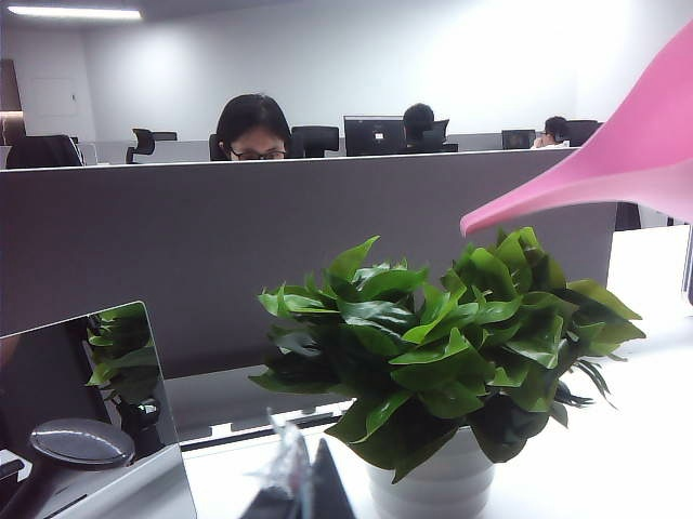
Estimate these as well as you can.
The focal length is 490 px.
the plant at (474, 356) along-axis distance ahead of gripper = 0.178 metres
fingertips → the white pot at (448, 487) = 0.400 metres
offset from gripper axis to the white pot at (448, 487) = 0.091 metres to the right, 0.316 metres down
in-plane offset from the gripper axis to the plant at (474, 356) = 0.083 metres to the right, 0.124 metres down
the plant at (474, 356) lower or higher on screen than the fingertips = higher
